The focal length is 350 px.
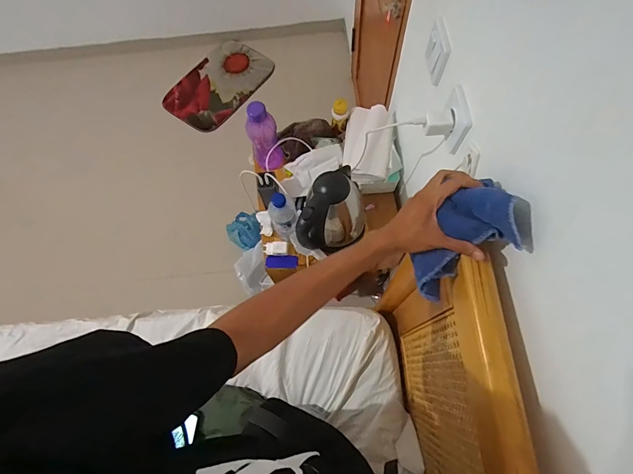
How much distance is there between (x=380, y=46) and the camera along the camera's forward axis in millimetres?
1534

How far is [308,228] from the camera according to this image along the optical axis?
0.791 metres

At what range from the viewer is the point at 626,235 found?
0.454 m

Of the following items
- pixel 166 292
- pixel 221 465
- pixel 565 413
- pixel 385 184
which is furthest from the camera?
pixel 166 292

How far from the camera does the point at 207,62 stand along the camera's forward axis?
1.983m

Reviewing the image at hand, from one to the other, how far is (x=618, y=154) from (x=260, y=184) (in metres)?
0.703

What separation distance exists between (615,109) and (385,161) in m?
0.505

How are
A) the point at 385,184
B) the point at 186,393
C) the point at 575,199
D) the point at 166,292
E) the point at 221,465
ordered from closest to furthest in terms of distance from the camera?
the point at 221,465 < the point at 186,393 < the point at 575,199 < the point at 385,184 < the point at 166,292

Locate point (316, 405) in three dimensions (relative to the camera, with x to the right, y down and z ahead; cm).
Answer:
(0.1, 42.9, 89.8)

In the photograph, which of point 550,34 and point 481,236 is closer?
point 481,236

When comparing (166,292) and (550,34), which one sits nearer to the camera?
(550,34)

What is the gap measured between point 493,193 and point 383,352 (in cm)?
59.4

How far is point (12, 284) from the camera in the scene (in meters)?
0.628

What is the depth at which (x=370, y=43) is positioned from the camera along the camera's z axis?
1.573 meters

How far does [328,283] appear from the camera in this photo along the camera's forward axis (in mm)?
424

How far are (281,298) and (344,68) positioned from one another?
1.927 metres

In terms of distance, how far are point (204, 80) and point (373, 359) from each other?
1.760 m

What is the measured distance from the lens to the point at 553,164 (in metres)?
0.533

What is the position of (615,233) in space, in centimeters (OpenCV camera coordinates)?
(39.2, -0.5, 46.3)

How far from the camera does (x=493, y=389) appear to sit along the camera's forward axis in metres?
0.415

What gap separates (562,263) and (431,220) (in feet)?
0.704

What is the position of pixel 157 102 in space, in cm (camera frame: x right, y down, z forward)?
(-89.4, -75.9, 198.5)

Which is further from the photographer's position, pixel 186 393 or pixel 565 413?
pixel 565 413
